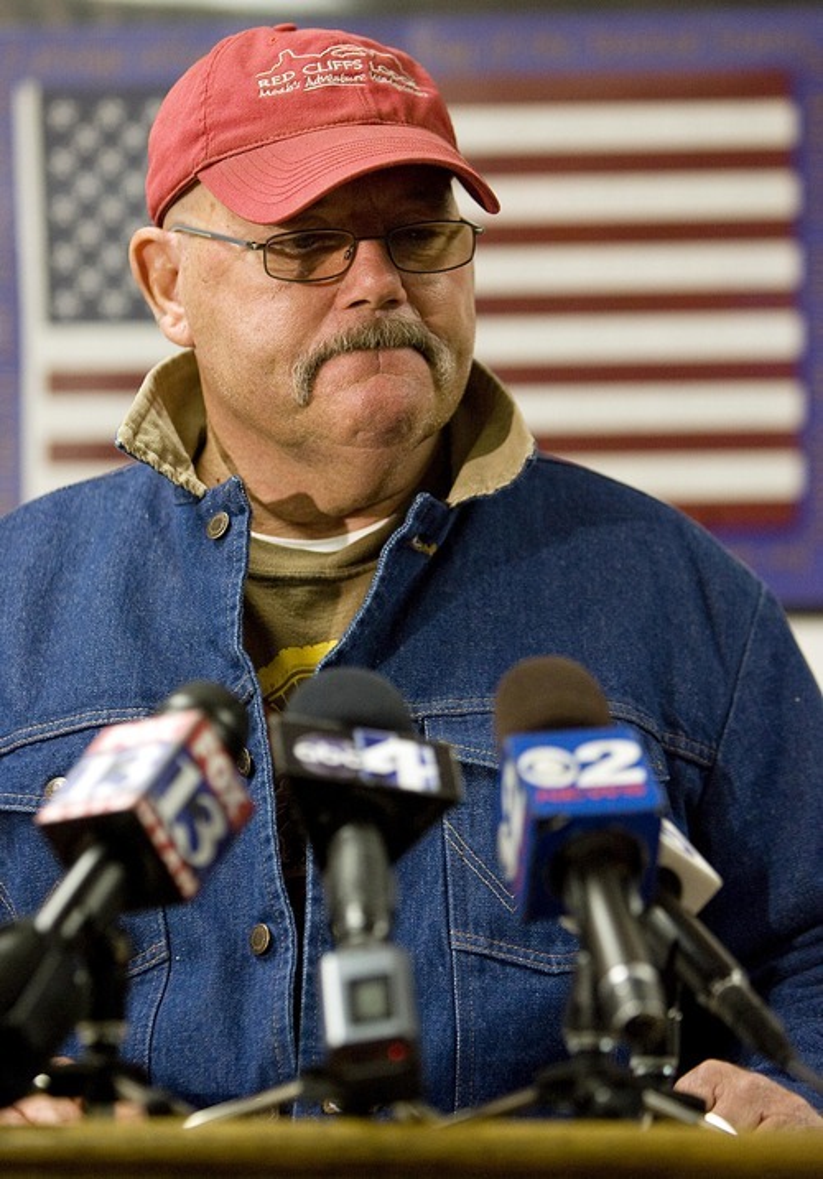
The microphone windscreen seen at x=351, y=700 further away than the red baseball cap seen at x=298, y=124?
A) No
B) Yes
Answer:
A
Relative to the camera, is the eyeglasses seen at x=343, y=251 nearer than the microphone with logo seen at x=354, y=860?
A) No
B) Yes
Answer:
A
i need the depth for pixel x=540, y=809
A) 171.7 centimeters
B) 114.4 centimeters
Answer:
B
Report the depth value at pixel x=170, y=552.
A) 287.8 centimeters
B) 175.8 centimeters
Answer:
B
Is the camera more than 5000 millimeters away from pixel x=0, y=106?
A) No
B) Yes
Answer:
A
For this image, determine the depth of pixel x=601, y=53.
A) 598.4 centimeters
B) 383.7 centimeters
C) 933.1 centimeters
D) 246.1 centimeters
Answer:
D
